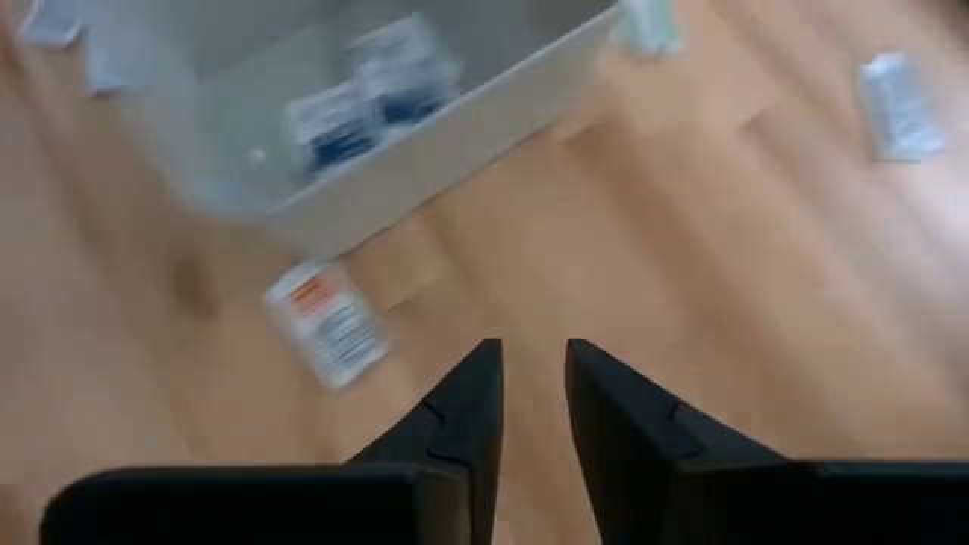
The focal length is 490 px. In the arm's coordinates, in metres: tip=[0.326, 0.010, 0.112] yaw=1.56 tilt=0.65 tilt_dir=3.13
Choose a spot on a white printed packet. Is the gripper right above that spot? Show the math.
White printed packet: pixel (318, 308)
Where the gripper would land: (516, 386)
Offset right in the picture ≈ -0.093 m
Offset up in the picture ≈ 0.036 m
Picture right, in the arm's axes = (cos(yaw), sin(yaw)) = (cos(1.56), sin(1.56)) = (0.011, 1.000)
Picture up, in the arm's axes = (-sin(yaw), cos(yaw)) = (-1.000, 0.011)
Move = offset right · picture right + offset up · picture up = -0.093 · (0.011, 1.000) + 0.036 · (-1.000, 0.011) = (-0.037, -0.093) m
Target = tip + move = (0.326, 0.010) + (-0.037, -0.093) = (0.289, -0.083) m
Length of the move = √((-0.037)² + (-0.093)²) = 0.100 m
Lined up (within 0.02 m)? 0.100 ≥ 0.02, so no
